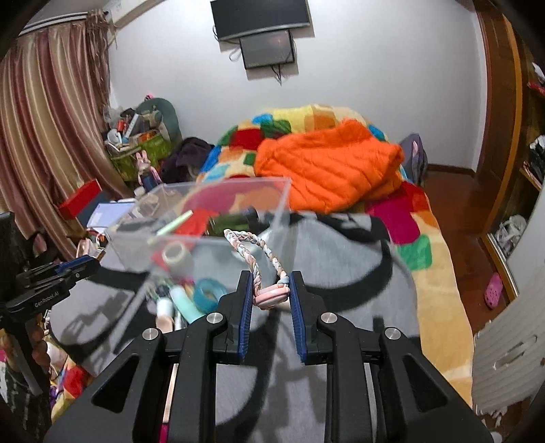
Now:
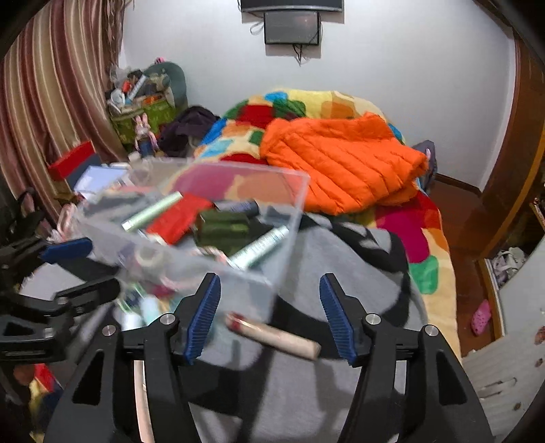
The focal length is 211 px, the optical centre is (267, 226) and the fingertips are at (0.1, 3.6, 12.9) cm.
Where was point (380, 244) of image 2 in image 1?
[360, 224]
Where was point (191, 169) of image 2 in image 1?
[198, 191]
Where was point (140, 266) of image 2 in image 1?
[167, 265]
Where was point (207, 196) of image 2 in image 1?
[215, 209]
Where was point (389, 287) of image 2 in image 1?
[370, 256]
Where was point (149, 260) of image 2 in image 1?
[175, 258]
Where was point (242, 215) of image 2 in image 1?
[243, 218]
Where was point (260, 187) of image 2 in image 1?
[256, 197]
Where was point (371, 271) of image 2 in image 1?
[353, 245]
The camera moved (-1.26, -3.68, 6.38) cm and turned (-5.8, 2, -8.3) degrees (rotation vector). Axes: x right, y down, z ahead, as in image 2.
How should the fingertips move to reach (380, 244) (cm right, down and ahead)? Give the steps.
Same point in image 1: (360, 224)
Lens distortion: too large to triangulate
Depth by eye: about 25.8 cm
Right of the camera: about 15.4 cm
Down from the camera: about 2.4 cm
From the fingertips = (right, down, depth) - fingertips = (15.4, 2.4, 25.8) - (0.1, 3.6, 12.9) = (15.3, -1.2, 12.9) cm
If I closed now, would that point be between the fingertips? no
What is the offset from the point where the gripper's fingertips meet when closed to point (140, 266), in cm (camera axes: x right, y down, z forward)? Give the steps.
Same point in image 1: (167, 265)
Lens distortion: too large to triangulate
Depth by eye: about 18.6 cm
Right of the camera: about -13.1 cm
Down from the camera: about 4.2 cm
From the fingertips = (right, down, depth) - fingertips = (-13.1, 4.2, 18.6) - (0.1, 3.6, 12.9) = (-13.2, 0.6, 5.7) cm
If I closed now, would that point be between the fingertips? no
